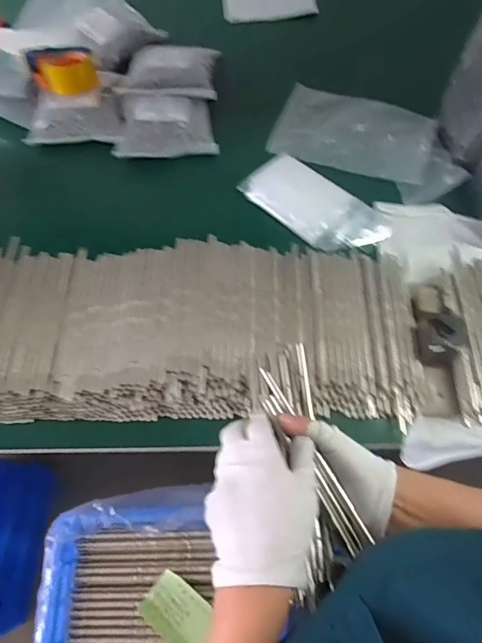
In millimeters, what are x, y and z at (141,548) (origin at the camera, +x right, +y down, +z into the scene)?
(-138, 314, 588)

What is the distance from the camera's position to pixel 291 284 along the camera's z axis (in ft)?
2.101

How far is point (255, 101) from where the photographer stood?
1.038m

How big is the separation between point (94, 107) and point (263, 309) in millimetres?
539

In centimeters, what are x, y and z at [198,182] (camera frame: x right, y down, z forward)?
(-7.4, -24.5, 75.2)

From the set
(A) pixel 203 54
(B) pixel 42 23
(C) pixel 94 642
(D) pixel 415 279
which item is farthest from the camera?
(B) pixel 42 23

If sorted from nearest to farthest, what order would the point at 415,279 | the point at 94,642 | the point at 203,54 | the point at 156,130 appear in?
the point at 94,642 < the point at 415,279 < the point at 156,130 < the point at 203,54

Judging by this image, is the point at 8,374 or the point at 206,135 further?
the point at 206,135

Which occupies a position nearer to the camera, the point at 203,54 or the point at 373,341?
the point at 373,341

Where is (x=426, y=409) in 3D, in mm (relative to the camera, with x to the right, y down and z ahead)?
(261, 124, 599)

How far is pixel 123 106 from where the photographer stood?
2.659 feet

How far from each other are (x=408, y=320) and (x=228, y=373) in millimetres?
277

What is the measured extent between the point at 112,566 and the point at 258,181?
0.642m

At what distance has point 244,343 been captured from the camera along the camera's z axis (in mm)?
587

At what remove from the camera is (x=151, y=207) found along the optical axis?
71.9 centimetres

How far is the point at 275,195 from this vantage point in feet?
2.420

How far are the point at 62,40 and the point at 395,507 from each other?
42.35 inches

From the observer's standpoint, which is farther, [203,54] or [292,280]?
[203,54]

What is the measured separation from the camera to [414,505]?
362mm

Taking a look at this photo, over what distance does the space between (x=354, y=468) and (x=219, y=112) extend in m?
0.944

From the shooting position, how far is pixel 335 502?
0.372 m

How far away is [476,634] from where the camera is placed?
200 mm

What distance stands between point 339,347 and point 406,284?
0.174m
